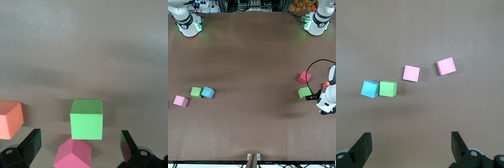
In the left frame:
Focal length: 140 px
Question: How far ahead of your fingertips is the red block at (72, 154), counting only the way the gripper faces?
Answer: The red block at (72, 154) is 0.117m ahead.

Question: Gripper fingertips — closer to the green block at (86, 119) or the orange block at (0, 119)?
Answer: The closer one is the green block.

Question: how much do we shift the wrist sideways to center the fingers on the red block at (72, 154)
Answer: Just about 0.026m to the left.

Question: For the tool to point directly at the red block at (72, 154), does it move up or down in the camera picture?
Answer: The answer is down.

